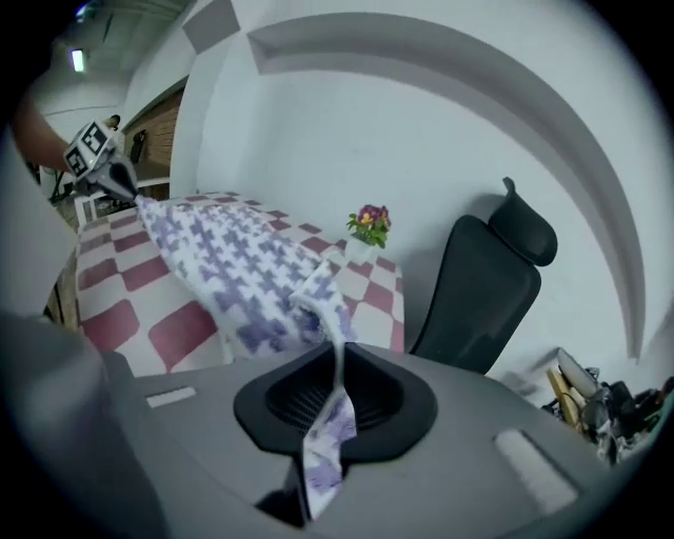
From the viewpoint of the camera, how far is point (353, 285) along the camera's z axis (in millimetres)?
332

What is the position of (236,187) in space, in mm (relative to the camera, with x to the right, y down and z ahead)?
(-510, -390, 659)

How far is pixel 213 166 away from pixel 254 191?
0.227 meters

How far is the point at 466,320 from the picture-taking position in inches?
14.37

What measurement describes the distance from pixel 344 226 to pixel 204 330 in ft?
1.668

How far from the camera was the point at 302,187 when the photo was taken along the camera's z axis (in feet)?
1.846

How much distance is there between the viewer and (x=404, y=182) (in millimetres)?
451

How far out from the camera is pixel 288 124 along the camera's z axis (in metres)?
0.476

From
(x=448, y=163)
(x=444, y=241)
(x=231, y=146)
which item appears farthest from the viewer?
(x=231, y=146)

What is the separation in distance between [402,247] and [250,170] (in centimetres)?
73.6

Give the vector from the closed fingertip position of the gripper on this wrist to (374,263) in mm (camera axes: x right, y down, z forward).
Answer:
(111, -61, 353)

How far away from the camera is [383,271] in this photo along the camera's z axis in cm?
43.7

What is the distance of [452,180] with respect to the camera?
1.305 ft

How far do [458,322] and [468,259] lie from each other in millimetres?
179

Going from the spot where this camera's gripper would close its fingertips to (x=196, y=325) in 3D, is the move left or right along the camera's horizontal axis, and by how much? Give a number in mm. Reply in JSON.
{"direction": "left", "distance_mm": 167}

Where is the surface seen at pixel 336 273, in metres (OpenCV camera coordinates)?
(-0.006, 0.015, 0.350)

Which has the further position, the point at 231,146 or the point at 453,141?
the point at 231,146

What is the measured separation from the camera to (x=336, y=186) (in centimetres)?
52.4

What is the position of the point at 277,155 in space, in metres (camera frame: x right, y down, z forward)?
(-0.249, -0.449, 0.539)

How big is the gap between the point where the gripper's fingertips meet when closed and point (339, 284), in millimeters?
214

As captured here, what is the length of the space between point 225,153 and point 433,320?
101.7 cm

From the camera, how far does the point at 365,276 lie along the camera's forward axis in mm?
384

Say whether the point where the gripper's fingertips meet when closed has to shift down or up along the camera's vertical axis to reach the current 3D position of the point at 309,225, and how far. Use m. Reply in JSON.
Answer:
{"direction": "up", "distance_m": 0.195}

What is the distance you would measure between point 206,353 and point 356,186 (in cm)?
56.0

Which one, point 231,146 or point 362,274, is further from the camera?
point 231,146

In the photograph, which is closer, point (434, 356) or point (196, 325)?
point (196, 325)

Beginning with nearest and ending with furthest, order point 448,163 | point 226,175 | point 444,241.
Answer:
point 448,163 → point 444,241 → point 226,175
